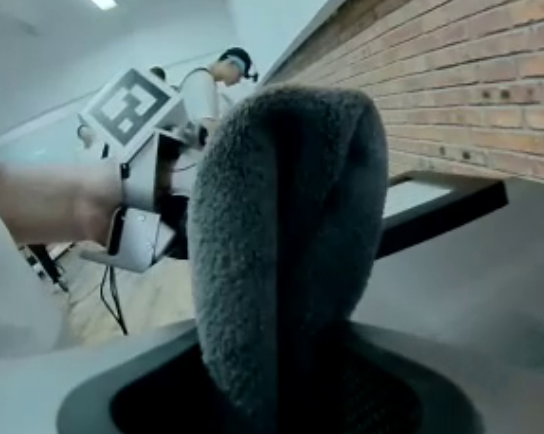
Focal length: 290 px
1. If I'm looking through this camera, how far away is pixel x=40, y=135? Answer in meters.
about 3.677m
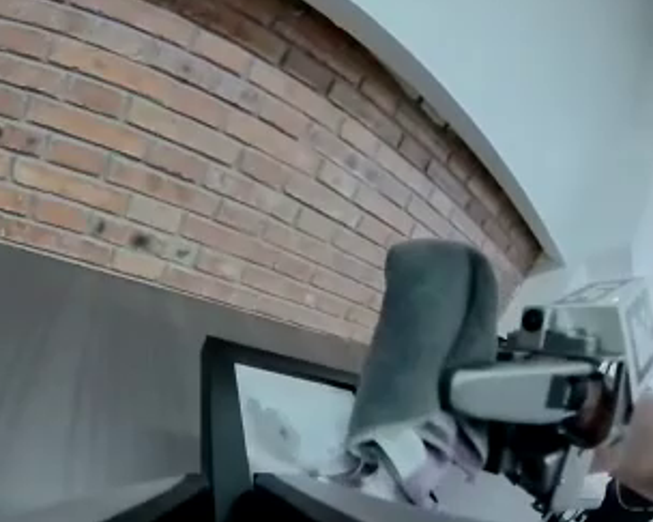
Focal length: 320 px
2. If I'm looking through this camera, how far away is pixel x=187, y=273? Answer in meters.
about 0.710m
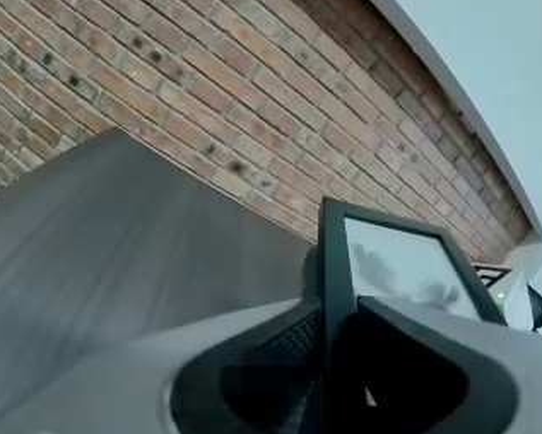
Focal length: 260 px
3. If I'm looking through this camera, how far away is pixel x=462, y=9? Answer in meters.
about 0.415m
